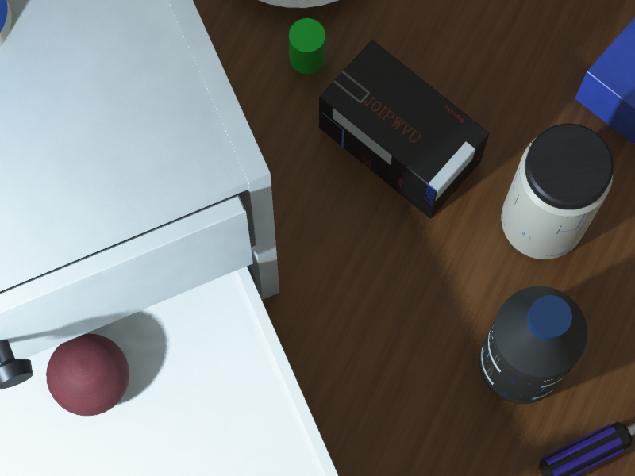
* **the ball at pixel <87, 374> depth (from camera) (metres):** 1.2
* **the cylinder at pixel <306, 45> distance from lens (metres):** 1.3
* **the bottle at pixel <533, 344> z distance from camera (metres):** 1.2
